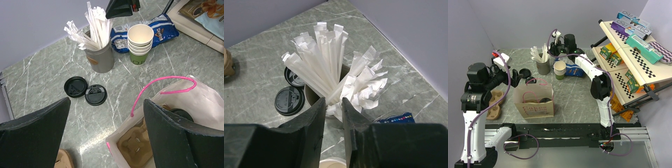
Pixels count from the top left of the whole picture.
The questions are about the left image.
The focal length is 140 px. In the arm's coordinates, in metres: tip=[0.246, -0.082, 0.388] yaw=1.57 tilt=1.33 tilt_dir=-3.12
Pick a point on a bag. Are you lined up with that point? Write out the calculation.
Bag: at (196, 94)
Where the gripper would land if lowered vertically: (120, 135)
Error right in the image ≈ 0.175 m
Error up in the image ≈ 0.061 m
Image right, in the arm's axes = (cos(yaw), sin(yaw)) = (cos(1.57), sin(1.57)) = (0.001, 1.000)
Image up, in the arm's axes = (-sin(yaw), cos(yaw)) = (-1.000, 0.001)
Move = error right * image right + error up * image up = 0.175 * (0.001, 1.000) + 0.061 * (-1.000, 0.001) = (-0.061, 0.175) m
New position = tip + move = (0.246, -0.082) + (-0.061, 0.175) = (0.185, 0.093) m
Length of the move = sqrt((-0.061)^2 + 0.175^2) = 0.185 m
Lined up (within 0.02 m)? 0.185 >= 0.02, so no
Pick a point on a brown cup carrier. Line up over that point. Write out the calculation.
Brown cup carrier: at (134, 145)
Where the gripper would land if lowered vertically: (120, 135)
Error right in the image ≈ 0.046 m
Error up in the image ≈ -0.034 m
Image right, in the arm's axes = (cos(yaw), sin(yaw)) = (cos(1.57), sin(1.57)) = (0.001, 1.000)
Image up, in the arm's axes = (-sin(yaw), cos(yaw)) = (-1.000, 0.001)
Move = error right * image right + error up * image up = 0.046 * (0.001, 1.000) + (-0.034) * (-1.000, 0.001) = (0.034, 0.046) m
New position = tip + move = (0.246, -0.082) + (0.034, 0.046) = (0.280, -0.036) m
Length of the move = sqrt(0.034^2 + 0.046^2) = 0.057 m
Lined up before the move (within 0.02 m)? 0.057 >= 0.02, so no
